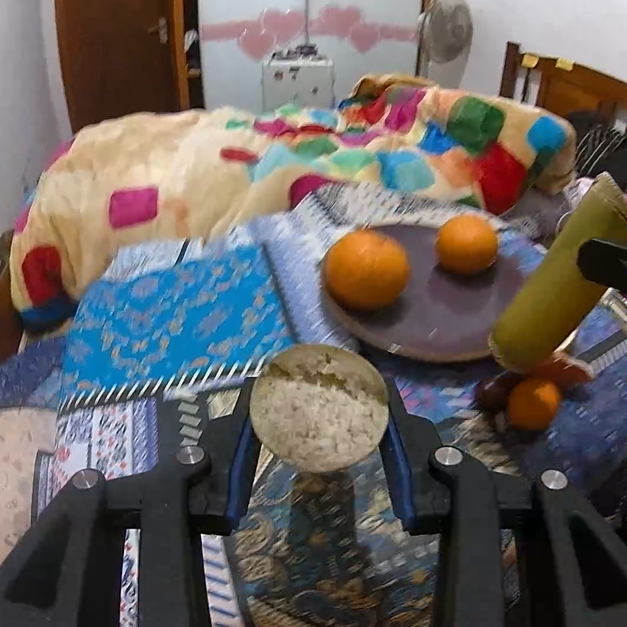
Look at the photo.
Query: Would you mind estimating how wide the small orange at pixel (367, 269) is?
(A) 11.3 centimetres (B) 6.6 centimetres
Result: B
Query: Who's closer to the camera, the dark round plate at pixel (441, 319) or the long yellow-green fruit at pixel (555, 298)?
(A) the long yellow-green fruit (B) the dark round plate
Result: A
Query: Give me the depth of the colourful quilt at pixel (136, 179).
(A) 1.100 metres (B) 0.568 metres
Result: B
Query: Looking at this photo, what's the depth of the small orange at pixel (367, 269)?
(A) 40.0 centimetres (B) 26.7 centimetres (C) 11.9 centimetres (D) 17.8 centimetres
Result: B
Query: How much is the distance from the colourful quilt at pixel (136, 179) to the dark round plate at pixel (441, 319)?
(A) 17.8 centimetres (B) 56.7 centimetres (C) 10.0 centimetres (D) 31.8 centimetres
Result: B
